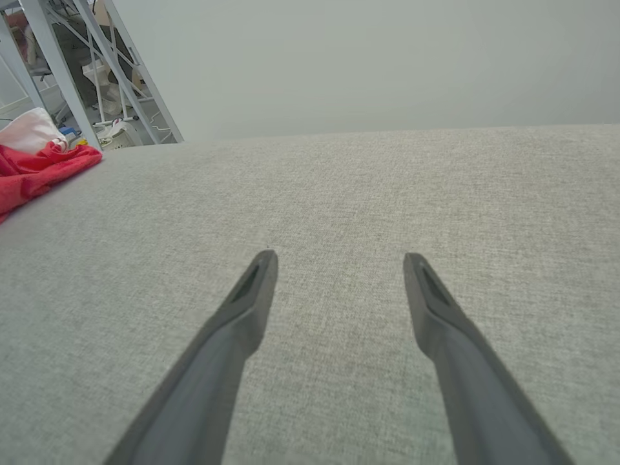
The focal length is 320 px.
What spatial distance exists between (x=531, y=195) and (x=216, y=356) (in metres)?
0.175

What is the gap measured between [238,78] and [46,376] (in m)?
0.517

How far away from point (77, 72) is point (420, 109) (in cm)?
220.7

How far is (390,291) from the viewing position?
0.136 meters

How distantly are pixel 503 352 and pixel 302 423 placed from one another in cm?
7.3

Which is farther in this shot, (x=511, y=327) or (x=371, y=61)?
(x=371, y=61)

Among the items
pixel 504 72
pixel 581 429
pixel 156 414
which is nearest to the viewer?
pixel 156 414

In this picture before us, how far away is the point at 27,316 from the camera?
194 millimetres

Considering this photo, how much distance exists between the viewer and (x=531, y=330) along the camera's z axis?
4.27 inches

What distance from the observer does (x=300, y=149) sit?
10.87 inches

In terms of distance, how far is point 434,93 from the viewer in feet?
1.377

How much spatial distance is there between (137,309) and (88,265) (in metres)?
0.074

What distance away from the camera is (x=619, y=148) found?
0.591 ft

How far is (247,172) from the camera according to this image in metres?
0.267

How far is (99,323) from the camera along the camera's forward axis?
0.171 metres

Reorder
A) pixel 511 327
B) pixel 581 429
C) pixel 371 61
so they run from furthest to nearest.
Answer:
pixel 371 61, pixel 511 327, pixel 581 429

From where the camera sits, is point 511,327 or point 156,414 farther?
point 511,327

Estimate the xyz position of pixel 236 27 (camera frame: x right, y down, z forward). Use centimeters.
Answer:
(-11.4, -31.6, 48.7)

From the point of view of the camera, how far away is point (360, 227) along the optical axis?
0.174 metres

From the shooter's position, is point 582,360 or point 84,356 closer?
point 582,360

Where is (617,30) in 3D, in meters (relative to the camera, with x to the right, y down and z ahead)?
(0.319, -0.210, 0.294)

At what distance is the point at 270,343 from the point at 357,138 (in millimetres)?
199

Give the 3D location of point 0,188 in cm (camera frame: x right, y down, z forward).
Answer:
(-30.4, -4.3, 31.5)
